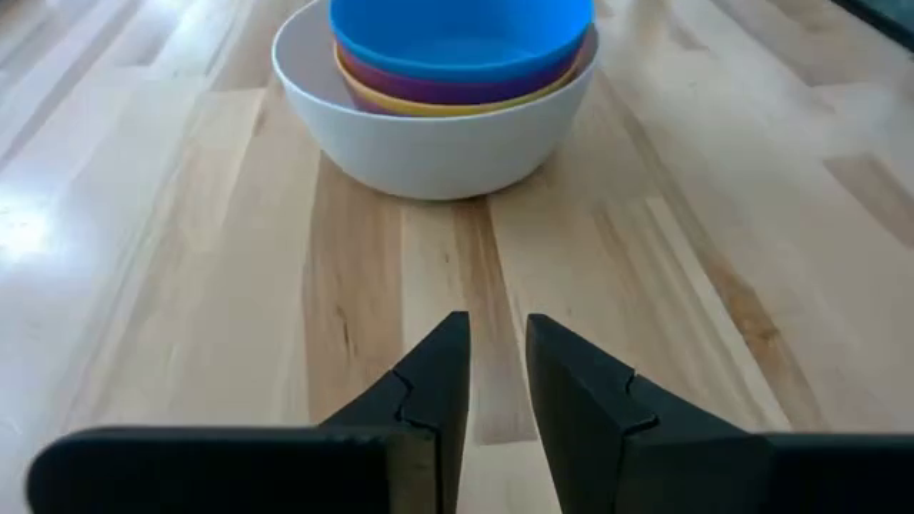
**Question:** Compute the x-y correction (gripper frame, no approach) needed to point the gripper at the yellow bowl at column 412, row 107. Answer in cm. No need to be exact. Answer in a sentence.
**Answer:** To line the gripper up with the yellow bowl at column 412, row 107 in its own frame, it should move 3 cm left and 5 cm up.

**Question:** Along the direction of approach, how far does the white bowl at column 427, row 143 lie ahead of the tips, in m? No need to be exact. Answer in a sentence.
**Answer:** The remaining forward travel before the fingers are even with the white bowl at column 427, row 143 is 0.11 m.

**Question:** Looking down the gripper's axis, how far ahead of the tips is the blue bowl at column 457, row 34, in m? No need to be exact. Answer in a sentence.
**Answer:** Looking down the gripper's axis, the fingertips are behind the blue bowl at column 457, row 34 by 0.22 m.

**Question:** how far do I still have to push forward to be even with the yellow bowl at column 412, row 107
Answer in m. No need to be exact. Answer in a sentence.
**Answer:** The forward offset of the yellow bowl at column 412, row 107 from the gripper's fingertips along the approach axis is 0.12 m.

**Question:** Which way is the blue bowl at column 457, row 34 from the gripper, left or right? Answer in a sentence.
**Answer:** Compared with the jaws, the blue bowl at column 457, row 34 is off to the left.

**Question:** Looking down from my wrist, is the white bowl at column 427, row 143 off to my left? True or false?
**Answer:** True

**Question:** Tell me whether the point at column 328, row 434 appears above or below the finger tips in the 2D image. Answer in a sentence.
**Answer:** The point at column 328, row 434 appears below the finger tips in the 2D image.

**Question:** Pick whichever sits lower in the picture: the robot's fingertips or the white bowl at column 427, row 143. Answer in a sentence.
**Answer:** In the picture, the robot's fingertips appear lower than the white bowl at column 427, row 143.

